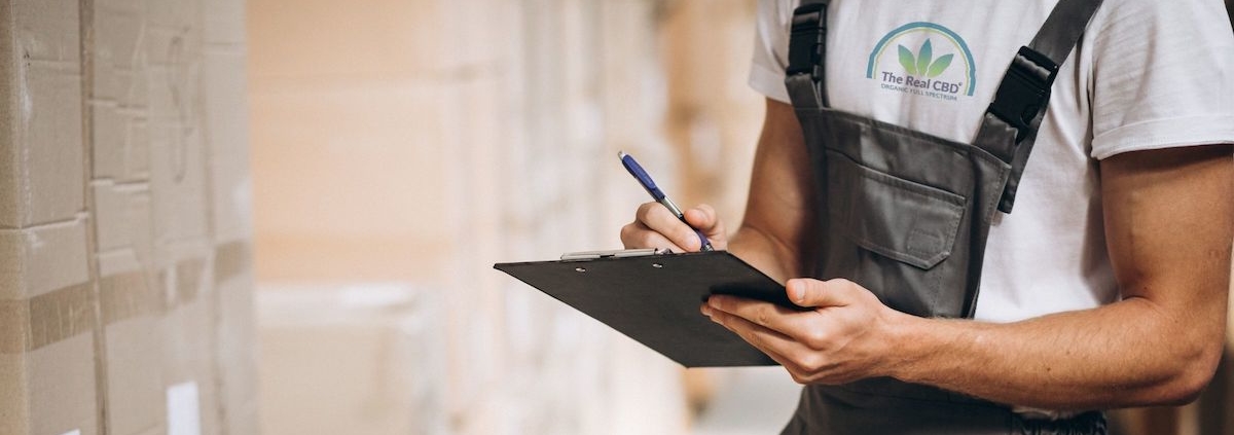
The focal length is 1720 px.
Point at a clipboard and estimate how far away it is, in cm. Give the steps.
Location: (658, 299)
Opposite edges: (495, 264), (794, 306)
Size in the image = √((794 − 495)² + (306 − 264)²) = 302 px
Real size ≈ 27.1 cm
Distance from the camera = focal length × real size / size in the image = 1720 × 27.1 / 302 = 154.3 cm
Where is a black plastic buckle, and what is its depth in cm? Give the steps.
Location: (1024, 91)
Opposite edges: (1016, 141), (1038, 53)
Size in the image = √((1038 − 1016)² + (141 − 53)²) = 91 px
Real size ≈ 8.1 cm
Distance from the camera = focal length × real size / size in the image = 1720 × 8.1 / 91 = 153.1 cm
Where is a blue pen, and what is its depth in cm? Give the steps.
Location: (658, 193)
Opposite edges: (617, 152), (714, 250)
Size in the image = √((714 − 617)² + (250 − 152)²) = 138 px
Real size ≈ 12.9 cm
Distance from the camera = focal length × real size / size in the image = 1720 × 12.9 / 138 = 160.8 cm
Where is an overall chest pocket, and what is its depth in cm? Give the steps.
Location: (893, 237)
Opposite edges: (827, 152), (955, 314)
Size in the image = √((955 − 827)² + (314 − 152)²) = 206 px
Real size ≈ 19.8 cm
Distance from the camera = focal length × real size / size in the image = 1720 × 19.8 / 206 = 165.3 cm
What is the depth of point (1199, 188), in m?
1.503
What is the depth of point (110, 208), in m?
1.528
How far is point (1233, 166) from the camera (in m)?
1.514
